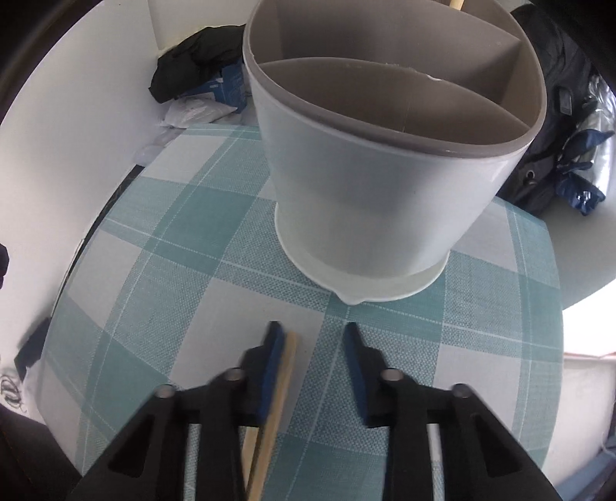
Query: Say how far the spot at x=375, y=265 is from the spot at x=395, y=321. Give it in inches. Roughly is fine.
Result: 2
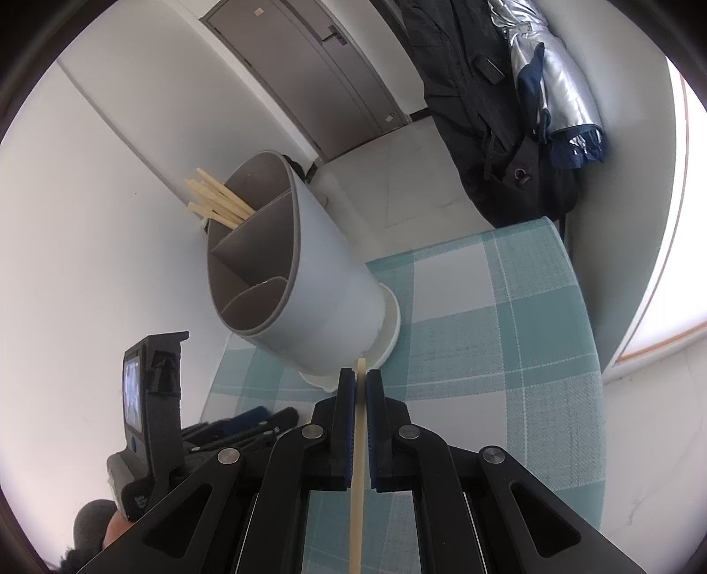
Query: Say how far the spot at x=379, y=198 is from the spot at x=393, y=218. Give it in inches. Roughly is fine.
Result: 10
